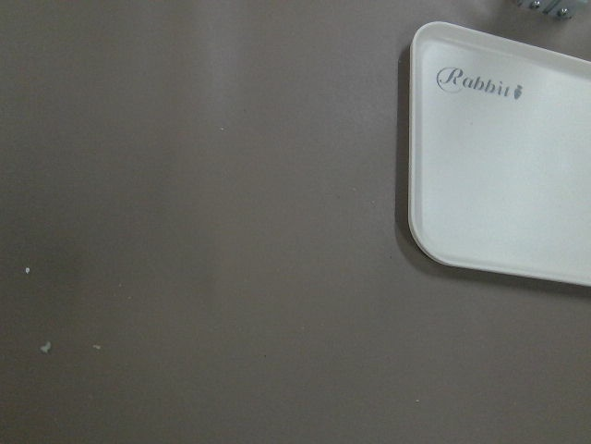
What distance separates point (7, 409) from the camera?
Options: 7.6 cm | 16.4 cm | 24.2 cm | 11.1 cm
24.2 cm
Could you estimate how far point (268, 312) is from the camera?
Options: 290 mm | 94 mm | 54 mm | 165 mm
290 mm
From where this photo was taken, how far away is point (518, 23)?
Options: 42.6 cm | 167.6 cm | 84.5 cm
42.6 cm
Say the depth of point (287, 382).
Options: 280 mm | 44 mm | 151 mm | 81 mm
280 mm
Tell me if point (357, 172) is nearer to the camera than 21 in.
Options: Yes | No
Yes
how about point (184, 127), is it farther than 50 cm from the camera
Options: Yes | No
No
